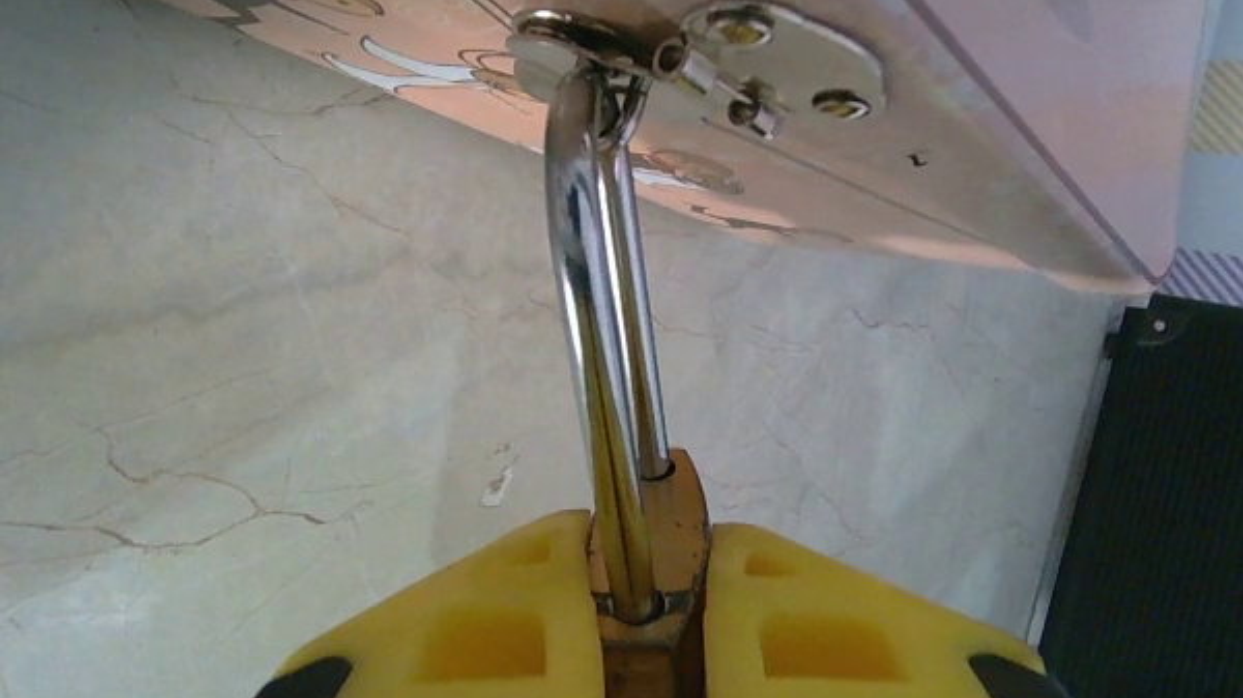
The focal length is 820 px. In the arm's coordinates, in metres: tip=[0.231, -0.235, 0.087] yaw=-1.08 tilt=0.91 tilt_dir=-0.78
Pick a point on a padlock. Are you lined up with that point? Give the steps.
Padlock: pixel (668, 520)
Going straight down, the gripper lands at: (337, 420)
Gap right in the image ≈ -0.009 m (measured parallel to the ground, though from here the point appears right of the landing spot)
Gap up in the image ≈ 0.014 m (measured parallel to the ground, though from here the point appears below the landing spot)
Image right, in the arm's axes = (cos(yaw), sin(yaw)) = (cos(-1.08), sin(-1.08)) = (0.471, -0.882)
Image up, in the arm's axes = (-sin(yaw), cos(yaw)) = (0.882, 0.471)
Move = gap right * image right + gap up * image up = -0.009 * (0.471, -0.882) + 0.014 * (0.882, 0.471) = (0.008, 0.015) m
Target = tip + move = (0.231, -0.235) + (0.008, 0.015) = (0.239, -0.220) m
Length of the move = sqrt(0.008^2 + 0.015^2) = 0.017 m
Lined up (within 0.02 m)? 0.017 < 0.02, so yes
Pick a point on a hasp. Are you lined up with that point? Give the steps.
Hasp: pixel (773, 50)
Going straight down, the gripper lands at: (337, 420)
Gap right in the image ≈ -0.003 m
Gap up in the image ≈ 0.057 m
Image right, in the arm's axes = (cos(yaw), sin(yaw)) = (cos(-1.08), sin(-1.08)) = (0.471, -0.882)
Image up, in the arm's axes = (-sin(yaw), cos(yaw)) = (0.882, 0.471)
Move = gap right * image right + gap up * image up = -0.003 * (0.471, -0.882) + 0.057 * (0.882, 0.471) = (0.049, 0.029) m
Target = tip + move = (0.231, -0.235) + (0.049, 0.029) = (0.280, -0.206) m
Length of the move = sqrt(0.049^2 + 0.029^2) = 0.057 m
Lined up (within 0.02 m)? 0.057 >= 0.02, so no
